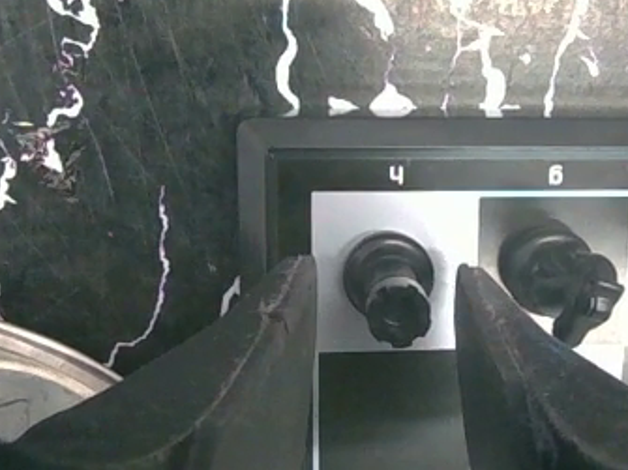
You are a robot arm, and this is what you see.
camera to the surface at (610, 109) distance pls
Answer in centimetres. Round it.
17 centimetres.
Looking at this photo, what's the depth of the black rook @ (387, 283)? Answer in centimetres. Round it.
15 centimetres.
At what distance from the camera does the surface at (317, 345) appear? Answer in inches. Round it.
7 inches.
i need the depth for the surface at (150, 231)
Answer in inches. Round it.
7 inches.
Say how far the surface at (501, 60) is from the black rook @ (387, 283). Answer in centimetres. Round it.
6 centimetres.
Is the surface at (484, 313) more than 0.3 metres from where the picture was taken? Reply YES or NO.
NO.
